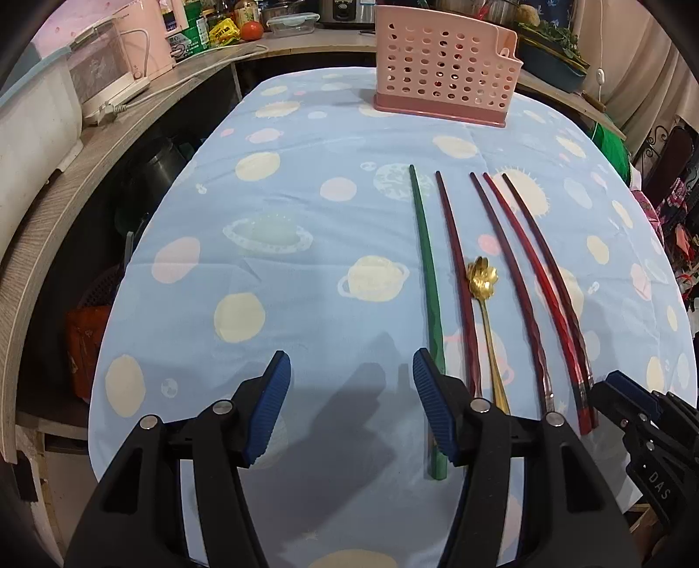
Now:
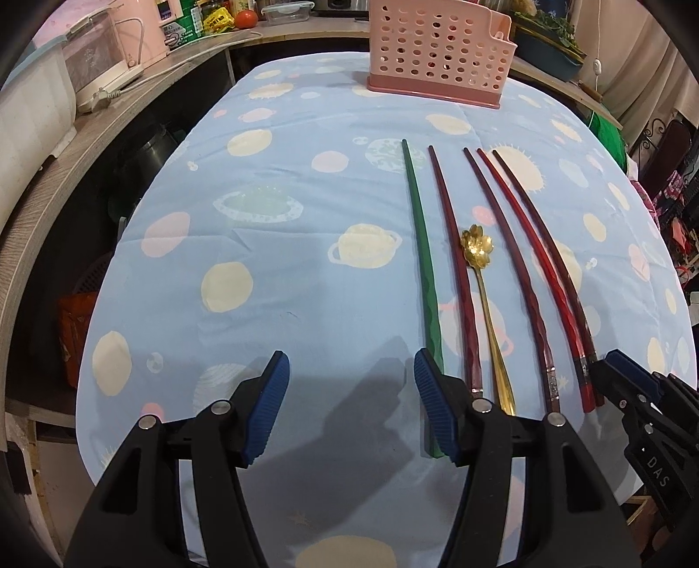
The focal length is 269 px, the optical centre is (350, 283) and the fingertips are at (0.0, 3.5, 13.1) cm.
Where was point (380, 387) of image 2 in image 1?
[385, 411]
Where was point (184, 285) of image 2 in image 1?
[196, 313]
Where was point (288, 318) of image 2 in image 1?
[299, 350]
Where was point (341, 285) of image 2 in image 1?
[351, 318]
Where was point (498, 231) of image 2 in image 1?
[503, 261]
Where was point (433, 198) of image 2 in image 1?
[440, 227]
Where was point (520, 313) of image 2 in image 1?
[521, 342]
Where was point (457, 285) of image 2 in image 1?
[462, 316]
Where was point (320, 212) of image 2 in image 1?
[329, 242]
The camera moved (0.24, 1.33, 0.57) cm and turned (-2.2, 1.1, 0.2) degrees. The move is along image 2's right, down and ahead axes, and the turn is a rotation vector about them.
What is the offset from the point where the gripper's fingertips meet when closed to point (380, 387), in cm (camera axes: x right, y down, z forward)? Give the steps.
In image 1: (385, 411)
Lens distortion: too large to triangulate
Depth: about 12.5 cm
Right of the camera: about 1.5 cm
Down from the camera: about 5.1 cm
Offset = (right, down, depth) - fingertips = (1.5, 5.1, 12.5) - (0.0, 3.5, 13.1) = (1.5, 1.6, -0.6) cm
Between the fingers? maybe
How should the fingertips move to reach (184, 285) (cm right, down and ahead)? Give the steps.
In image 1: (196, 313)
Lens distortion: too large to triangulate
Depth: about 15.0 cm
Right of the camera: about -10.7 cm
Down from the camera: about 0.1 cm
Offset = (right, down, depth) - fingertips = (-10.7, 0.1, 15.0) - (0.0, 3.5, 13.1) = (-10.7, -3.4, 1.9) cm
Between the fingers? no
